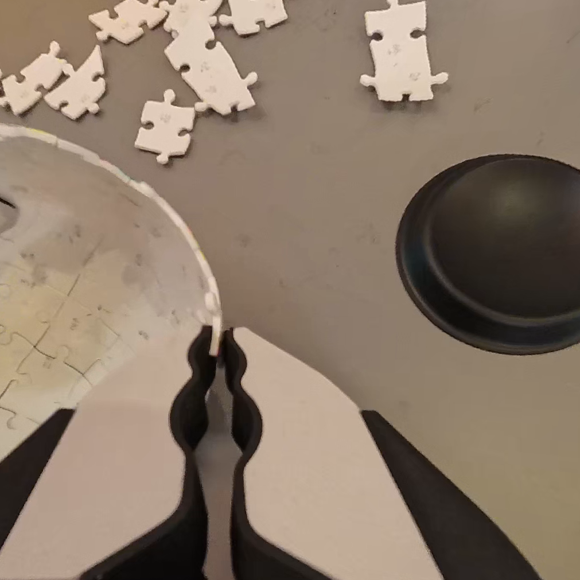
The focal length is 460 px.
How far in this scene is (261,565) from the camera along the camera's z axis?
2.50 inches

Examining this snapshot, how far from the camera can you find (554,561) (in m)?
0.169

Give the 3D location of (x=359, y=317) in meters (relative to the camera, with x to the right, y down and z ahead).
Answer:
(0.028, 0.014, 0.206)

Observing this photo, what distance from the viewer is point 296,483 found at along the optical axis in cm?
7.4

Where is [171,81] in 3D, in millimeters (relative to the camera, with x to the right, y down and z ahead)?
(-64, -106, 258)

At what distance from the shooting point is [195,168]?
236mm

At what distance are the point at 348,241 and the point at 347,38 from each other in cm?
11.2

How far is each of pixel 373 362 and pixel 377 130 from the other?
4.45 inches

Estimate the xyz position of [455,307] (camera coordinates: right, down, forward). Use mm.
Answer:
(64, 9, 198)

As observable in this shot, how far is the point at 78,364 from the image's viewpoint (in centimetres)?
17.9

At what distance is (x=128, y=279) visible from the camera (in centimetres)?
17.2

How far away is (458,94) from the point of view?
0.250 m

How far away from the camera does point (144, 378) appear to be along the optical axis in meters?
0.097

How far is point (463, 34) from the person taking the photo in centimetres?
26.4
